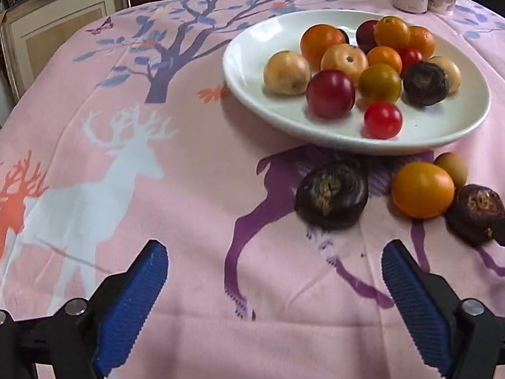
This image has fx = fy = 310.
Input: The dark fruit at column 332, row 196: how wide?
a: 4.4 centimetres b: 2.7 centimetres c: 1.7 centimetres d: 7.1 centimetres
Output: a
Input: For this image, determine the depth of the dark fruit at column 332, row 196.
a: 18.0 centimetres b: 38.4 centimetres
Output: a
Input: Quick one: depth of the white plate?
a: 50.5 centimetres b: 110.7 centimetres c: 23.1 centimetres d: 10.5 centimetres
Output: c
